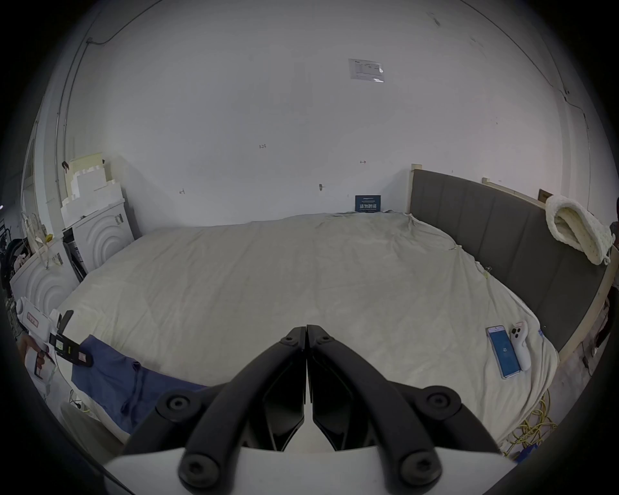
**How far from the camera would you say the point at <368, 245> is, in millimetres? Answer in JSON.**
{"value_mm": 717}

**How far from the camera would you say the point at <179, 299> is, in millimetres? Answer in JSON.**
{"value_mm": 472}

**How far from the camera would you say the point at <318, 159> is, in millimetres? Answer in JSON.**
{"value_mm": 1030}

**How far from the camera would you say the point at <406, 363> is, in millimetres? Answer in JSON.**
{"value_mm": 289}

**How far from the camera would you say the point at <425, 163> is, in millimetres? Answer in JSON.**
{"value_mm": 1023}

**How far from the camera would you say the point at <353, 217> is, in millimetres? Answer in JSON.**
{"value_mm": 1038}

